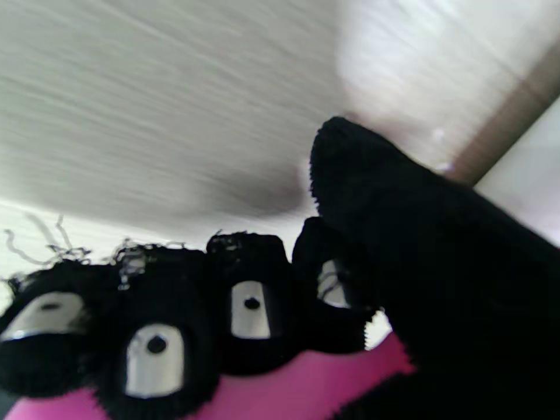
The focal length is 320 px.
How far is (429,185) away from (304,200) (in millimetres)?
54

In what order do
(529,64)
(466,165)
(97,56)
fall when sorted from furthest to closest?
1. (466,165)
2. (529,64)
3. (97,56)

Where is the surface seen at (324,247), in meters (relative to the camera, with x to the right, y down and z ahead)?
(0.011, 0.010, 0.085)

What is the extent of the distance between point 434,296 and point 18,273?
0.526 ft

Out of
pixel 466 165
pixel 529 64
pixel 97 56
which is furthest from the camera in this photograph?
pixel 466 165

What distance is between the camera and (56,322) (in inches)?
2.42

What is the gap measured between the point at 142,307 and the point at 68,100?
0.181 feet

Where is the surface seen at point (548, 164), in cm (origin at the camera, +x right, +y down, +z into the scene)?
(7.8, -1.3, 10.3)

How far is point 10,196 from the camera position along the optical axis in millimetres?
95

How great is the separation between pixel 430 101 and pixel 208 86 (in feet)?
0.204

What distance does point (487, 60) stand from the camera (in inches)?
3.50

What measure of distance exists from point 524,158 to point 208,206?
103 mm

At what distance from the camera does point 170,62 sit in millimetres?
73

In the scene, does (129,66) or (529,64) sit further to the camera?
(529,64)

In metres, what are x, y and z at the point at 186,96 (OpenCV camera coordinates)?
(-0.024, -0.029, 0.081)

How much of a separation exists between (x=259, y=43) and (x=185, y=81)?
0.020 meters

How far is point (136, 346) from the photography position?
61 millimetres

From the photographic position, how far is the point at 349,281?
0.078 metres

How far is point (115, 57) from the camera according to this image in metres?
0.070

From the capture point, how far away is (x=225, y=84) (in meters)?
0.080

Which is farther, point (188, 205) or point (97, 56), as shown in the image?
point (188, 205)

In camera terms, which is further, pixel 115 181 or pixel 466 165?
pixel 466 165

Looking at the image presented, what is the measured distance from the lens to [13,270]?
126 millimetres
